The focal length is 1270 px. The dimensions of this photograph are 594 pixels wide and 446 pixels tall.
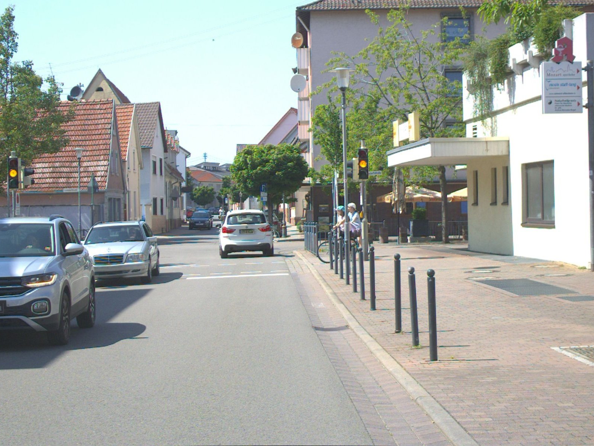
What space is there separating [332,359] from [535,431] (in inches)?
207

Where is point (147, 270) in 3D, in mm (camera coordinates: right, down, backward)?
(-3426, 1073, -29148)

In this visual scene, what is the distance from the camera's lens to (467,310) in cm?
1947

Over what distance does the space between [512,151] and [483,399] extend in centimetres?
2322

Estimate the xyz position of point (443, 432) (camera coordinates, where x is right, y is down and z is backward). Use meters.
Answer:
(1.04, 1.47, -9.04)

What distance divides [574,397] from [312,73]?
60880 millimetres

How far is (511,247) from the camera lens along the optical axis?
3435cm

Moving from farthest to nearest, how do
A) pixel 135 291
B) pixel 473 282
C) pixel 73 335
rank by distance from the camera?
pixel 135 291, pixel 473 282, pixel 73 335

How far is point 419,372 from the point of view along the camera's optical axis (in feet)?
40.4

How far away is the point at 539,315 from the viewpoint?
59.8 ft

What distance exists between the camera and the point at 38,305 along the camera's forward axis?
577 inches

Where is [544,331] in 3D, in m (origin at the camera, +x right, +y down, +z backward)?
(3.09, 1.35, -15.94)

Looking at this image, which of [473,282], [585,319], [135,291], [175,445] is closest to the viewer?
[175,445]

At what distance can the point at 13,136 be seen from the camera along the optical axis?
40.9 meters

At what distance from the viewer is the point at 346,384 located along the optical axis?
466 inches

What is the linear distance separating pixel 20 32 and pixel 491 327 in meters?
25.8

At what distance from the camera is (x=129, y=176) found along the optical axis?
69.2 meters

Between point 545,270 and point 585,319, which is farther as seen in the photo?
point 545,270

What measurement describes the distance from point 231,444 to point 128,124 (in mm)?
61668

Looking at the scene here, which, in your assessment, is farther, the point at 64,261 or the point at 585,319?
the point at 585,319

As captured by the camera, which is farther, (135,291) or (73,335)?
(135,291)

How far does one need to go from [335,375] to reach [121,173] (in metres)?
55.3

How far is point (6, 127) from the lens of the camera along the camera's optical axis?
127 ft
